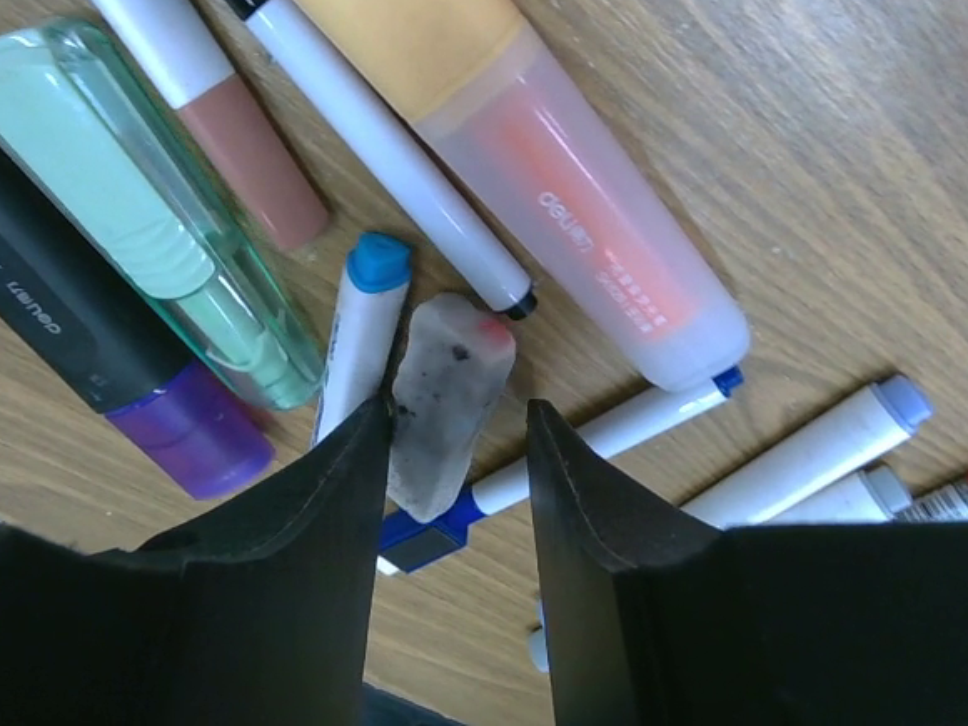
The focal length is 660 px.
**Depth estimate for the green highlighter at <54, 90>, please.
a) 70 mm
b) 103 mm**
b

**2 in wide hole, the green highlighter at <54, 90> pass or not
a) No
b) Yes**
b

